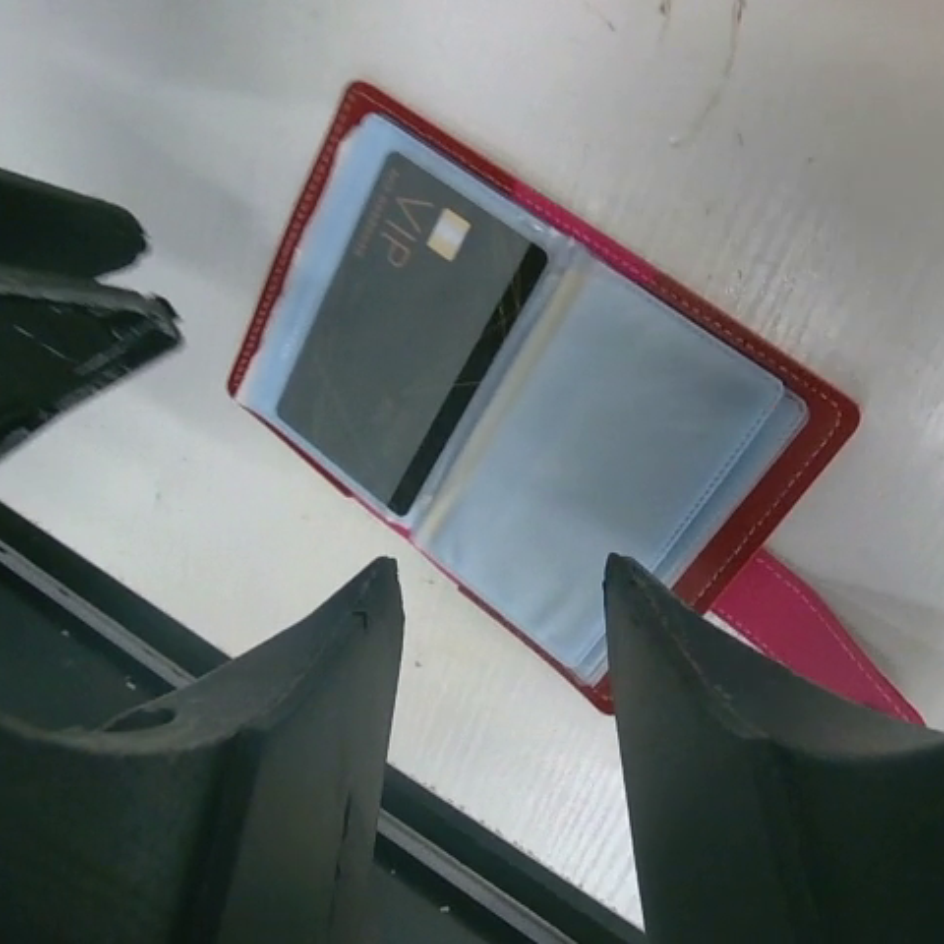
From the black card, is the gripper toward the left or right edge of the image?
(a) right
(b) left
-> a
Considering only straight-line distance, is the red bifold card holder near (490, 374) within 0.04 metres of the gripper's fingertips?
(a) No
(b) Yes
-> a
